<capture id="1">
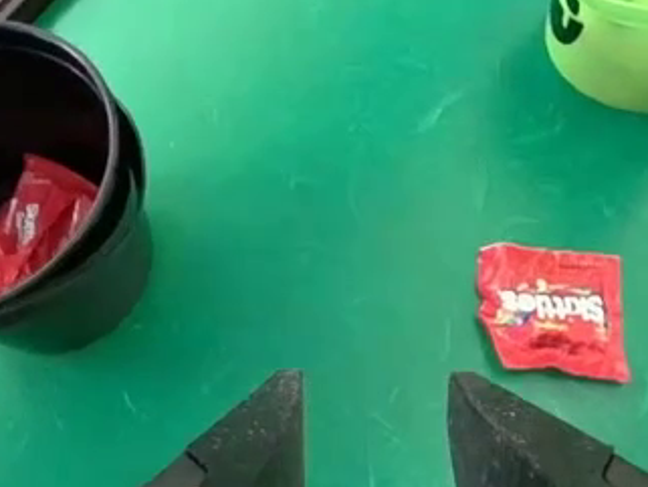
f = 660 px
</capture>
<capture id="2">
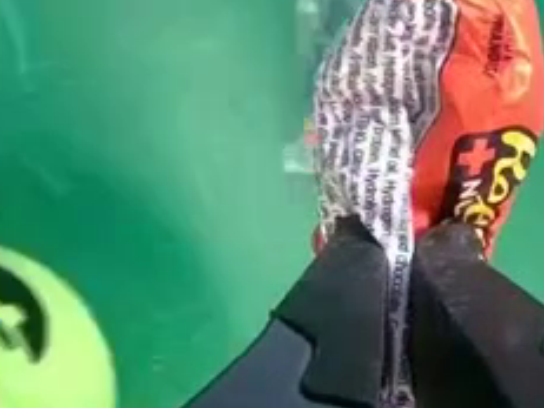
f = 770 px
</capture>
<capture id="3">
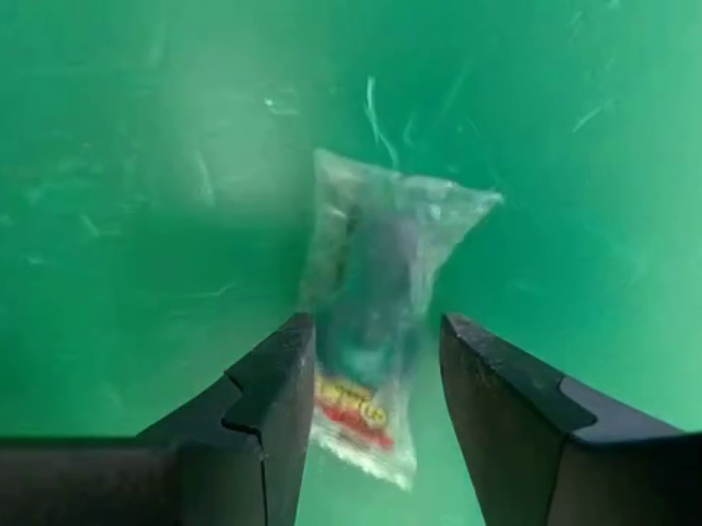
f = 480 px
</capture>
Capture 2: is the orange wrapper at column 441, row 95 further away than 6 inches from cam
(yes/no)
No
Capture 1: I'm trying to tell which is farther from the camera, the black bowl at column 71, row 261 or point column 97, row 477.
point column 97, row 477
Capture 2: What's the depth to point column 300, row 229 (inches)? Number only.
10.7
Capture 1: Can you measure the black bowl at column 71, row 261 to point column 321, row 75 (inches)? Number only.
8.8
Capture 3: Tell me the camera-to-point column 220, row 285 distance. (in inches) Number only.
4.5
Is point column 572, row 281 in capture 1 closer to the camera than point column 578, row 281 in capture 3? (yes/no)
No
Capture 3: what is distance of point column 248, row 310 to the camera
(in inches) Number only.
4.6
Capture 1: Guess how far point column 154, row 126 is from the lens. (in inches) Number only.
16.4
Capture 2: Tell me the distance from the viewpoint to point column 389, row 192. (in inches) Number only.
4.1
